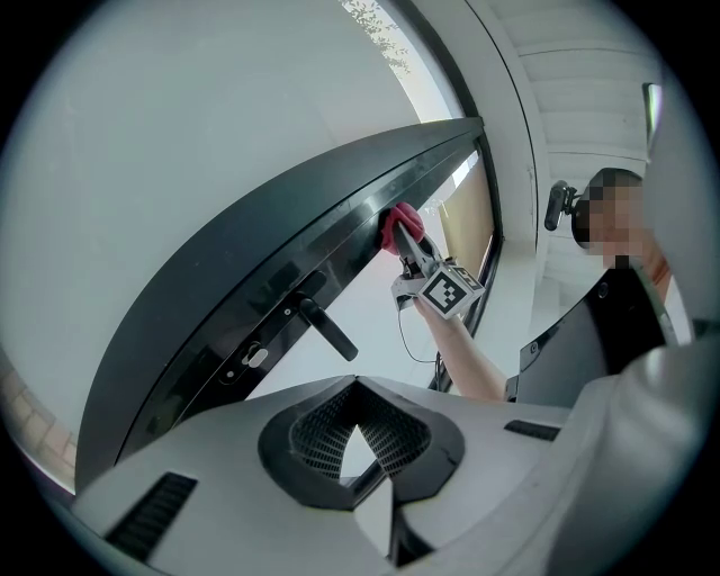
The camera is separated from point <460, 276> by two hundred fifty-three millimetres.
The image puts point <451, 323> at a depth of two hundred ninety-one millimetres.
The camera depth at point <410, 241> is three hundred millimetres.
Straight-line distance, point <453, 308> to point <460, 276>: fifty-four millimetres.
